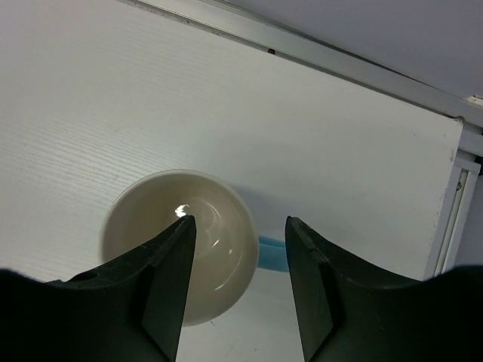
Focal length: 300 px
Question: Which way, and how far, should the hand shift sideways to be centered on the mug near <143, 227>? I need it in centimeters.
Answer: 5.8 cm to the left

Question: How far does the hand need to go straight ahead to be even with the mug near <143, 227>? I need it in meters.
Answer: 0.014 m

